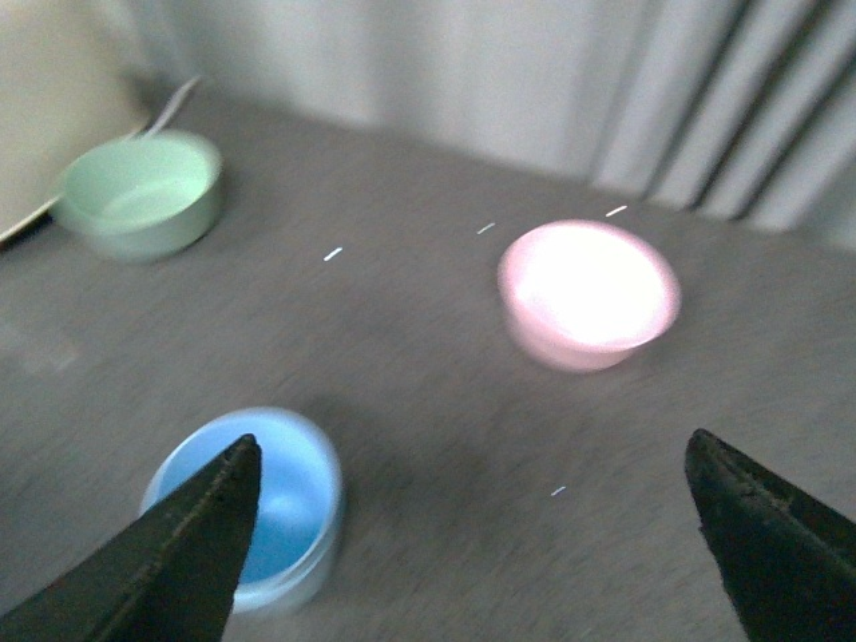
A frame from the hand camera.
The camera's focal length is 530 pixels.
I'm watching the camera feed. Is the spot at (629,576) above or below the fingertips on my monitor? below
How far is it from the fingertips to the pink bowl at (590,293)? 13.8 inches
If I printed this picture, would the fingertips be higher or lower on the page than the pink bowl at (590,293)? lower
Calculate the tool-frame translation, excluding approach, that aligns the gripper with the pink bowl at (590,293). 4.7 inches to the right, 4.7 inches down
